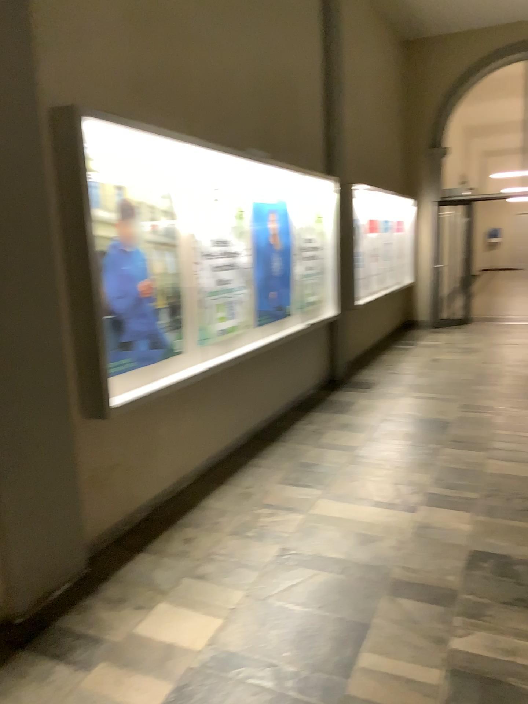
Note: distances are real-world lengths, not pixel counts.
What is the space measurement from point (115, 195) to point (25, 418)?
1223 millimetres

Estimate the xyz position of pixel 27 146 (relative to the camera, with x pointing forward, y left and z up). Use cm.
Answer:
(242, 97, 82)

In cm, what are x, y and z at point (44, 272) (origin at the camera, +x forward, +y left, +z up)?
(252, 95, 31)

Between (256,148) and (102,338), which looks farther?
(256,148)

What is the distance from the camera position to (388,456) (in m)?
4.22

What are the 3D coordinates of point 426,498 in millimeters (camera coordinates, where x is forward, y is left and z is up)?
(3527, -988, -928)

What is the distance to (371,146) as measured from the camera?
7.94 ft

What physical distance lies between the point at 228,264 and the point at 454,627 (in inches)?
105

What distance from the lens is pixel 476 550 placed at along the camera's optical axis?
9.59 ft

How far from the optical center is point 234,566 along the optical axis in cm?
287

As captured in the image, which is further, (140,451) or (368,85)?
(140,451)

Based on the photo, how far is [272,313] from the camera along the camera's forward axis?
4.89 metres

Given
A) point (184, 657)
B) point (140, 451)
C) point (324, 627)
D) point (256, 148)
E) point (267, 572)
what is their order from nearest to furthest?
point (184, 657)
point (324, 627)
point (267, 572)
point (140, 451)
point (256, 148)

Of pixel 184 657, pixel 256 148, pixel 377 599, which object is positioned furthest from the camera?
pixel 256 148

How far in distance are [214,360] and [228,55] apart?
2.16m

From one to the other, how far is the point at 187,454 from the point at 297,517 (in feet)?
2.85

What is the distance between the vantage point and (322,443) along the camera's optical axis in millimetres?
4594

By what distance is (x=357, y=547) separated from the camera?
3.01 metres

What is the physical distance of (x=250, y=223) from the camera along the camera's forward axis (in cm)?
442

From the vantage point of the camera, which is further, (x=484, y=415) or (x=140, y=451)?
(x=484, y=415)

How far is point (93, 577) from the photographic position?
111 inches

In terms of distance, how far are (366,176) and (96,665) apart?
2.19 m

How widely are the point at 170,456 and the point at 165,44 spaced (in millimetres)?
2467
